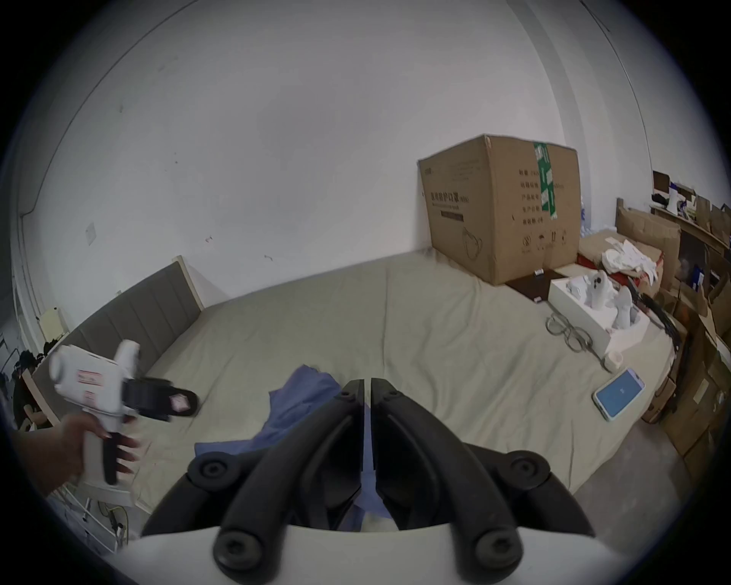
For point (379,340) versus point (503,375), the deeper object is point (379,340).
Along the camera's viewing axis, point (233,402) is 0.42 m out.
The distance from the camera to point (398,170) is 1.02 m.
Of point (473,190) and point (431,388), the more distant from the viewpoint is point (473,190).
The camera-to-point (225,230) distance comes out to 1.03 m.
